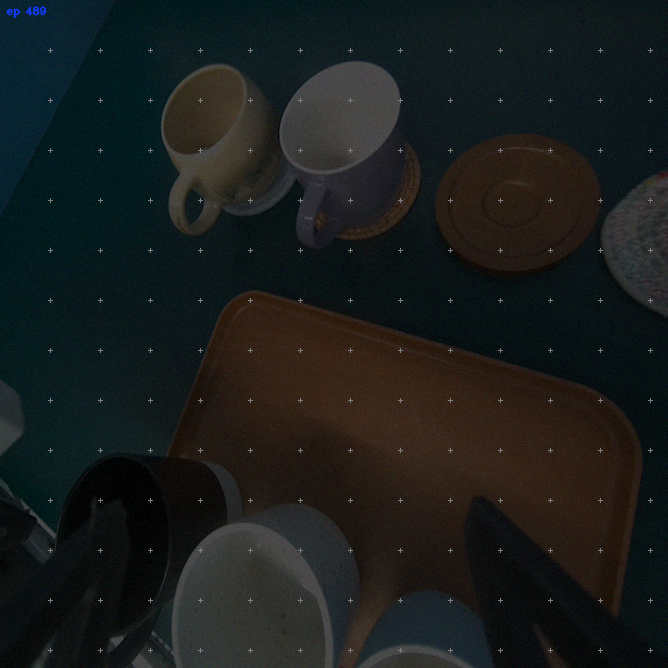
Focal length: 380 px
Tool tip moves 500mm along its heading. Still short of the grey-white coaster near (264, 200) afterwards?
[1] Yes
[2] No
[2]

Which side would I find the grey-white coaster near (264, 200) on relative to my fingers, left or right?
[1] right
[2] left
[2]

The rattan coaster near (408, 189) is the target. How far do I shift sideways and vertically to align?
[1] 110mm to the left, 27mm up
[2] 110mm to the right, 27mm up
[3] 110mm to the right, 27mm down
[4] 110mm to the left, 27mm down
[2]

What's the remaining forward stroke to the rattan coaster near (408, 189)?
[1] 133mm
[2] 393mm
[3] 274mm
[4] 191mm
[3]

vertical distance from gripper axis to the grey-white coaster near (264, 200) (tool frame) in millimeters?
8mm up

